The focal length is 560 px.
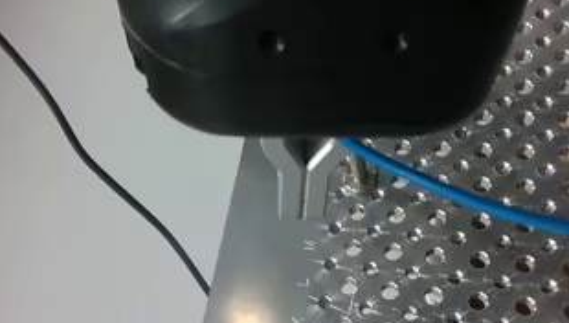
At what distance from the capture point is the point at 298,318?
0.905 ft

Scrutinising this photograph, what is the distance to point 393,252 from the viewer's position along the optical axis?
0.286 meters

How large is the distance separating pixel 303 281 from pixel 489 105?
0.138 m

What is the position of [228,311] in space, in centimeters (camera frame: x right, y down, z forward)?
(-2.9, 7.7, 28.4)

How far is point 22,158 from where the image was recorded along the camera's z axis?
4.086ft

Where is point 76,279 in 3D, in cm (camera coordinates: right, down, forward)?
(-41.0, 23.3, 107.7)

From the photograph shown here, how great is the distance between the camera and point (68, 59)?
1.293 metres

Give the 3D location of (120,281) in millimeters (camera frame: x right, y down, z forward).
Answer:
(-315, 231, 1052)

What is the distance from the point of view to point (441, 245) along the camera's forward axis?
279 mm

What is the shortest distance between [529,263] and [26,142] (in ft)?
4.020

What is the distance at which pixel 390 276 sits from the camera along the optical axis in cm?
27.7

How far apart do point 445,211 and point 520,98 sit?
77 mm

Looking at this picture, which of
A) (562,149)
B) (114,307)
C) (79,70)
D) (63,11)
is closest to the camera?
(562,149)

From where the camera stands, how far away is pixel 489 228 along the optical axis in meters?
0.277

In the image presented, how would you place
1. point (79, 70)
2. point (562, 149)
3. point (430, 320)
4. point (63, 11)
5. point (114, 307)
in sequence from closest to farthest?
point (430, 320), point (562, 149), point (114, 307), point (79, 70), point (63, 11)

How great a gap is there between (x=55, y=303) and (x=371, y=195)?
943 millimetres

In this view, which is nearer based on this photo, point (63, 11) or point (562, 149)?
point (562, 149)

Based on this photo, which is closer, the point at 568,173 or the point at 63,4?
the point at 568,173

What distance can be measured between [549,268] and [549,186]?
42 mm

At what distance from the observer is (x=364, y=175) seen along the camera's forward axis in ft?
0.978

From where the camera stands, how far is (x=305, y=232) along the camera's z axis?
297 millimetres

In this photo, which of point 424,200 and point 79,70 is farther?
point 79,70

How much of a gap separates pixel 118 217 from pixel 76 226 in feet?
0.315
